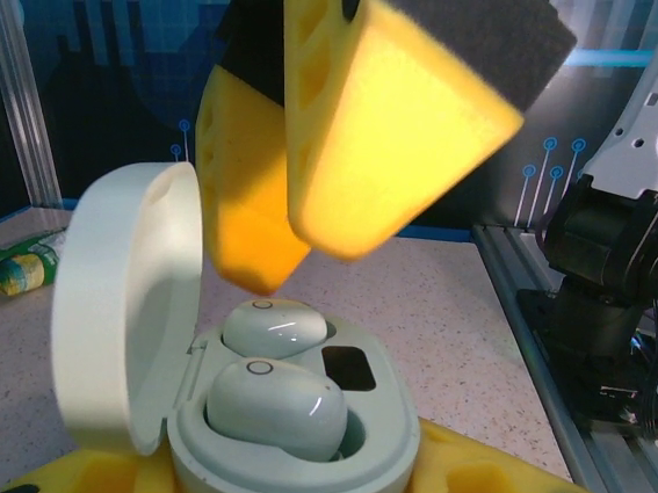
Input: Using screen coordinates where y increases downward, is the dy needed to move a cursor from the glossy white seated earbud @ column 262, row 400 to the green packet @ column 15, row 267 positive or negative?
A) negative B) positive
Output: A
Input: After rotating the image a quarter turn to the left, would the glossy white seated earbud @ column 262, row 400 sit above or below the green packet @ column 15, row 267?
A) below B) above
Output: B
Input: If the glossy white seated earbud @ column 262, row 400 and the green packet @ column 15, row 267 swapped places, would the glossy white seated earbud @ column 262, row 400 look smaller to the camera afterward?
A) yes B) no
Output: A
Input: If the box drawn around the glossy white seated earbud @ column 262, row 400 is expanded until it covers the green packet @ column 15, row 267 too, which vertical edge of the box stays where it was, the left or right one?
A) left B) right
Output: B
